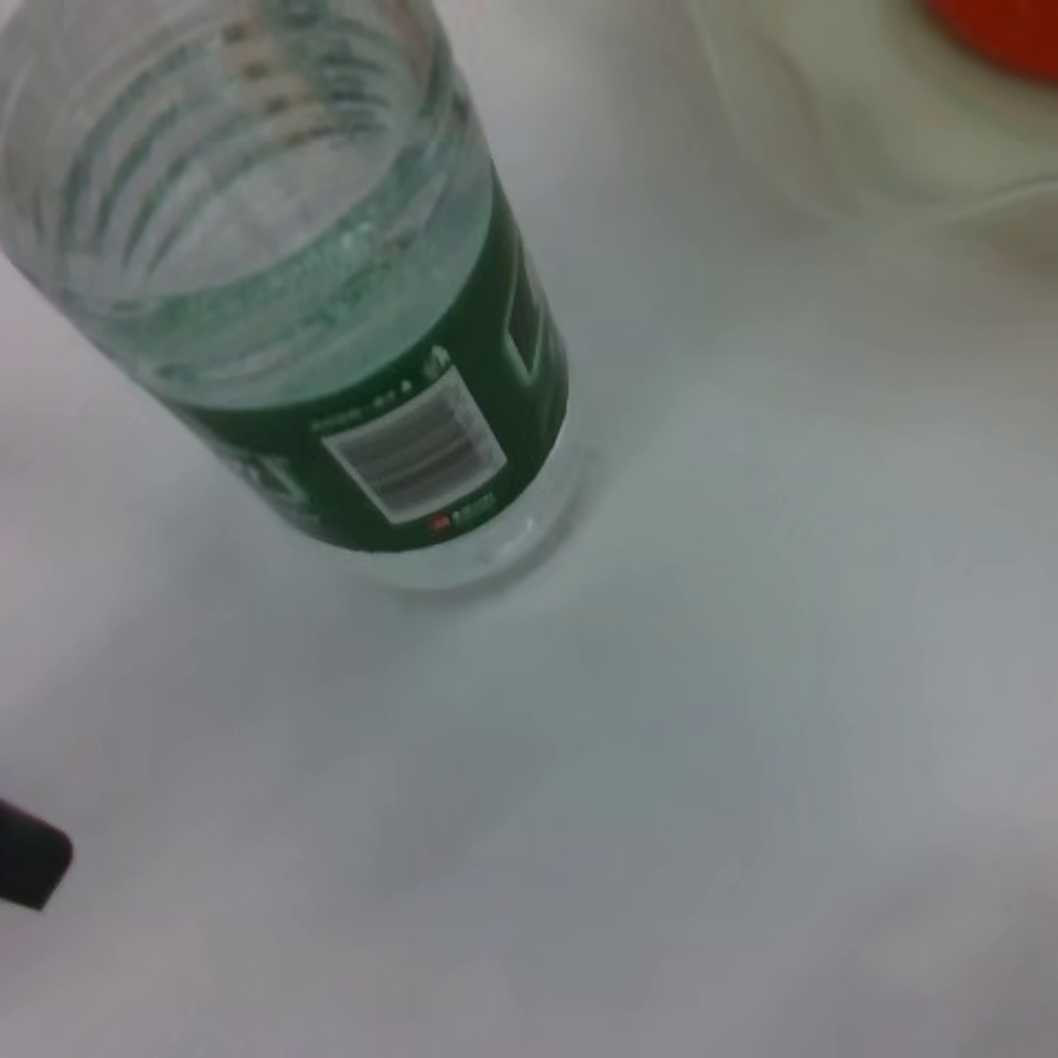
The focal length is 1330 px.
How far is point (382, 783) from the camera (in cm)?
23.6
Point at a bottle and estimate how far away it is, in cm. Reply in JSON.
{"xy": [247, 188], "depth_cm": 15.1}
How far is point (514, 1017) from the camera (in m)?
0.218
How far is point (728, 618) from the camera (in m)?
0.239
